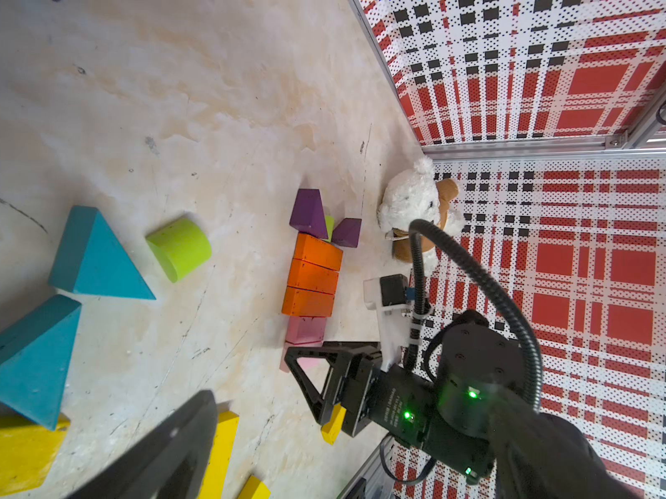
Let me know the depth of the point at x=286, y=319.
33.5 centimetres
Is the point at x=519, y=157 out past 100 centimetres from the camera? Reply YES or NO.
NO
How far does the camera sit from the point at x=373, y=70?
45.8 centimetres
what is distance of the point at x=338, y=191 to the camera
40.3 centimetres
